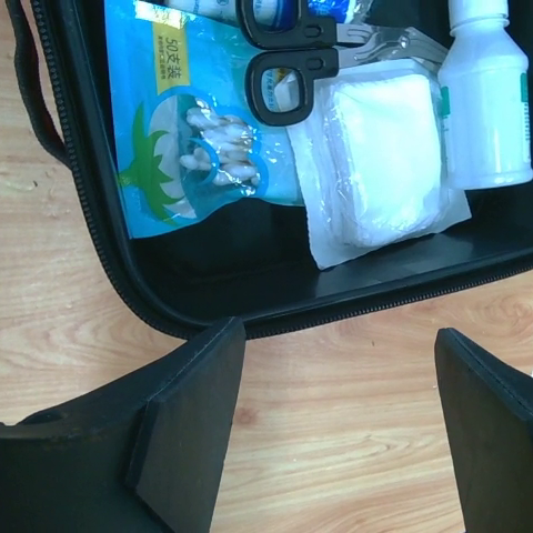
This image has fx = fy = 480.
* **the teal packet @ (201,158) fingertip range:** 0.102 m
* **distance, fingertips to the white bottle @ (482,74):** 0.159 m
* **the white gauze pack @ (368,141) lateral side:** right
